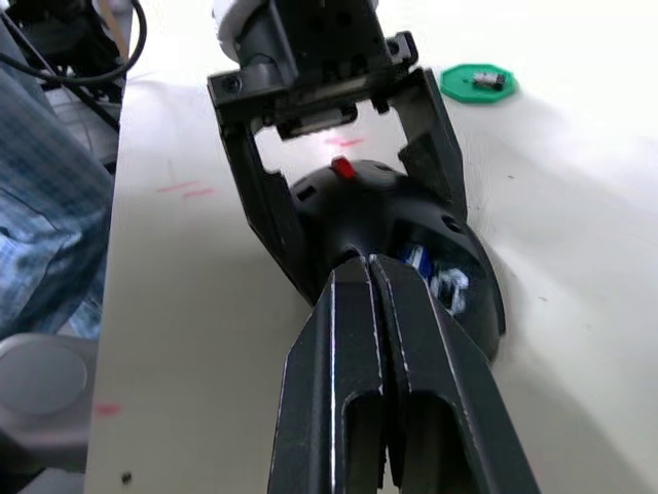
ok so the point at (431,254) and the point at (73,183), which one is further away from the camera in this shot point at (73,183)
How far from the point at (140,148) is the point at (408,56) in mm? 174
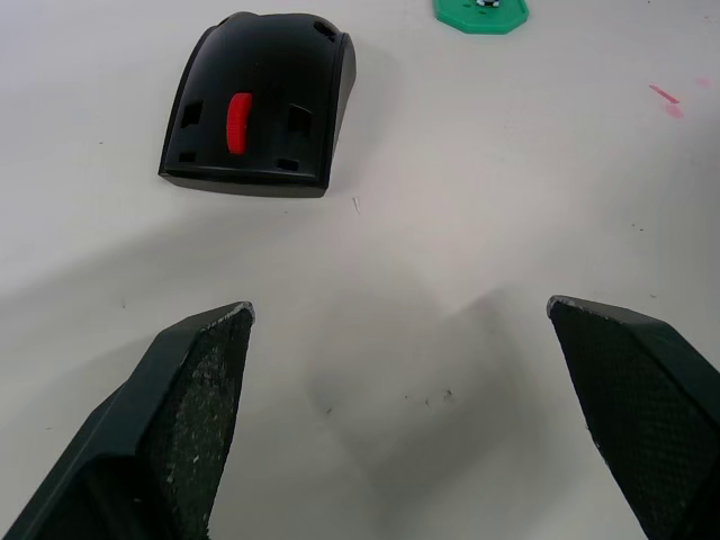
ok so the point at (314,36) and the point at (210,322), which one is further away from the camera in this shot point at (314,36)
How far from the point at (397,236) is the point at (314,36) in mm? 86
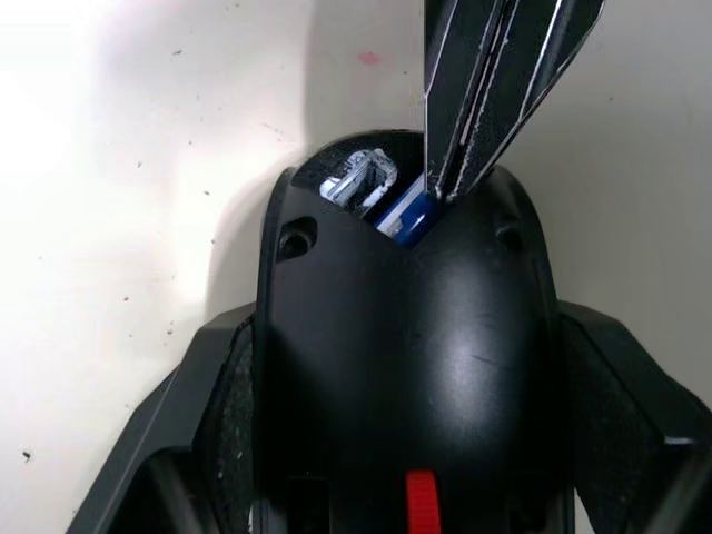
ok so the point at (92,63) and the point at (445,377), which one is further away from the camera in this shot point at (92,63)
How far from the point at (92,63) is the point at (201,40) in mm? 33
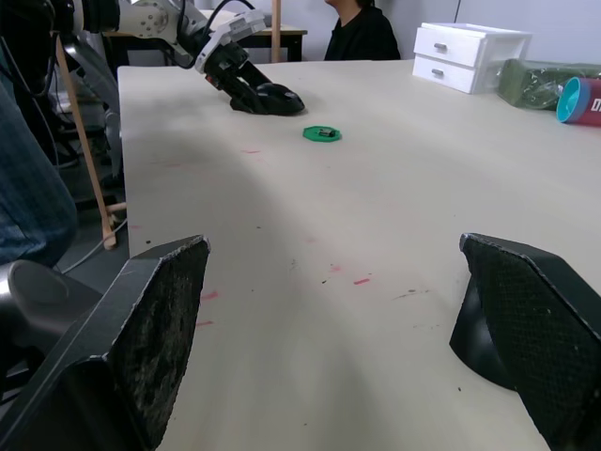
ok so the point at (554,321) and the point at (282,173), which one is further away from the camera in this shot point at (282,173)
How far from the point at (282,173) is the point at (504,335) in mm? 299
